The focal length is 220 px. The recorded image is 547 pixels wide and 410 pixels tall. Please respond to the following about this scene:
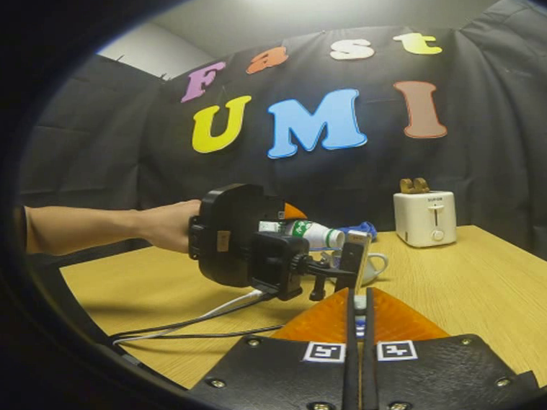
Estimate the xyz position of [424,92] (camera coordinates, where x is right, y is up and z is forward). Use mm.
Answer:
(488, 488, 536)

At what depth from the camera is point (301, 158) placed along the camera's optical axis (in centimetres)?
75.4

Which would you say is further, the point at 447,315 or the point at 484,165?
the point at 484,165

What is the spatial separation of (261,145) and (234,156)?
128 millimetres

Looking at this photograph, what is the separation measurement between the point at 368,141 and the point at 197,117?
83.2 centimetres

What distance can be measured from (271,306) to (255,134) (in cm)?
72.4

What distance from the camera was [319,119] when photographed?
0.714 m

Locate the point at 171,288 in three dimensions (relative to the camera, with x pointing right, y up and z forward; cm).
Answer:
(-23.5, -18.4, 38.3)

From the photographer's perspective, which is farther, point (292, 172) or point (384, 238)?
point (292, 172)

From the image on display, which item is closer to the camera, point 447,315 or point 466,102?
point 447,315

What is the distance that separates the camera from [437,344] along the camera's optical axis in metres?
0.045

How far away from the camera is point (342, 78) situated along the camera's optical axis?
664 mm

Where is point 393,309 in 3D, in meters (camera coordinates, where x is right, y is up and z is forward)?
(0.059, -0.063, 0.090)

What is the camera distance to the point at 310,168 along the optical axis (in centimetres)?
74.3

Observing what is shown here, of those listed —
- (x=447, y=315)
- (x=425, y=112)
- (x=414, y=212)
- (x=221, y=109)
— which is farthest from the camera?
(x=221, y=109)

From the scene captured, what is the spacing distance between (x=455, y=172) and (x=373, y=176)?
0.973ft

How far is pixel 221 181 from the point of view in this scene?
2.956ft

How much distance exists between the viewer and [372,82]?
61.7 cm

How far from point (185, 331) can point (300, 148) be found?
709 mm

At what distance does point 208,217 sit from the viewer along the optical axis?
0.211m

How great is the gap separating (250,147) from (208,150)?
22.9cm

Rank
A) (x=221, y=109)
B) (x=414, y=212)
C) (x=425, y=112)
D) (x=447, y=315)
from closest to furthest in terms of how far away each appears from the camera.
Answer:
(x=447, y=315), (x=414, y=212), (x=425, y=112), (x=221, y=109)

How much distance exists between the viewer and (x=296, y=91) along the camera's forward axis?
2.443ft
